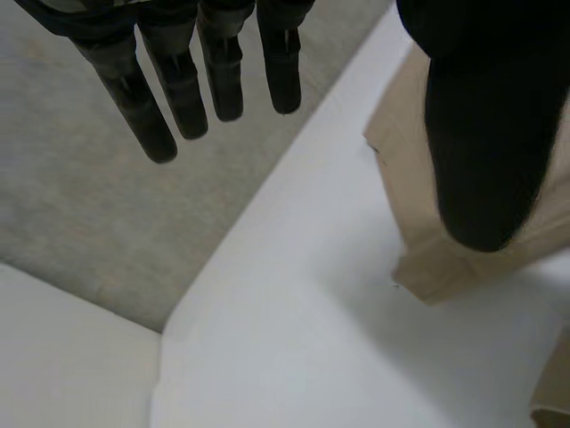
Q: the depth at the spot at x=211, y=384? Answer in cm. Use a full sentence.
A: The distance from the camera to the spot at x=211, y=384 is 42.6 cm.
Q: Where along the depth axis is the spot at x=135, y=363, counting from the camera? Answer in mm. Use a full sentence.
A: From the viewpoint of this photo, the spot at x=135, y=363 is 560 mm away.
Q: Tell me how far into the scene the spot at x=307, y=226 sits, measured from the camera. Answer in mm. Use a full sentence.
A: The spot at x=307, y=226 lies at roughly 464 mm from the camera.
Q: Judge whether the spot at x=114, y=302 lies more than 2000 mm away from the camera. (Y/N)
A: N
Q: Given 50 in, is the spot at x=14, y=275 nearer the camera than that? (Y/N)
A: Y
